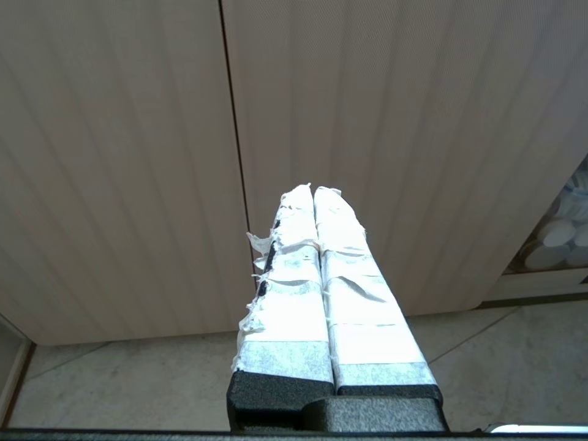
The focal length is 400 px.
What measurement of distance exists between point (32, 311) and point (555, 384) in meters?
0.935

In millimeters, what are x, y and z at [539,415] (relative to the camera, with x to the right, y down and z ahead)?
(433, 344, 714)

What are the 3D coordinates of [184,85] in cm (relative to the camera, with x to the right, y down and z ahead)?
(-10.2, -12.5, 36.9)

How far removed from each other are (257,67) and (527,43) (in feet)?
0.819

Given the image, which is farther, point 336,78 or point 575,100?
point 575,100

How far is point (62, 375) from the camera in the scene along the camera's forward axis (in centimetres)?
75.7

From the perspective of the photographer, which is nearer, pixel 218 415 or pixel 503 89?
pixel 503 89

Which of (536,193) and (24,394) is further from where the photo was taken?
(24,394)

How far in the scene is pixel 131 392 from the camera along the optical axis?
73.7 centimetres

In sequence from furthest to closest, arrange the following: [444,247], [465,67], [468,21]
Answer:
1. [444,247]
2. [465,67]
3. [468,21]

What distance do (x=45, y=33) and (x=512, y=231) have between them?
0.622 m

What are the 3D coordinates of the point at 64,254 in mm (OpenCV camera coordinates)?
(-317, 47, 538)

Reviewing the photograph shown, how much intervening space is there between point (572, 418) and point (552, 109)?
0.587m

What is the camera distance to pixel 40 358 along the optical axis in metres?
0.776

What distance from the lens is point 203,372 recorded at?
2.501ft

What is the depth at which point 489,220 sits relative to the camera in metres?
0.577

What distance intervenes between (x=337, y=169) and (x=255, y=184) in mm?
97

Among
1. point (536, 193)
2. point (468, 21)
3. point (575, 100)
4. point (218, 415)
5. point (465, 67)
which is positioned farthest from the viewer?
point (218, 415)

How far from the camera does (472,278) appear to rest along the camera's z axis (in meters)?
0.699

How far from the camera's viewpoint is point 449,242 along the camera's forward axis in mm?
611

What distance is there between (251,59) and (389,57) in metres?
0.126

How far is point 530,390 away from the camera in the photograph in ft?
2.438

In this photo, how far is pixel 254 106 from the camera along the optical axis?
1.294 feet
